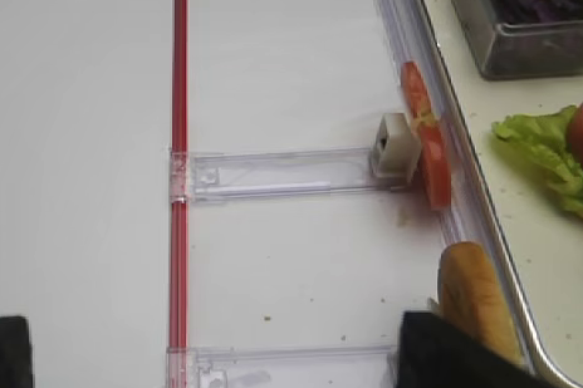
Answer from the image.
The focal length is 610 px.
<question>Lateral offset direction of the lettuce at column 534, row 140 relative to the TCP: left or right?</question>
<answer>right</answer>
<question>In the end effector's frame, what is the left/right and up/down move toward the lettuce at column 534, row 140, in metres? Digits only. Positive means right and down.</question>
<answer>[0.203, 0.027]</answer>
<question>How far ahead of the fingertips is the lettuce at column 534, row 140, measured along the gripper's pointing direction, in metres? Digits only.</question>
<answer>0.272</answer>
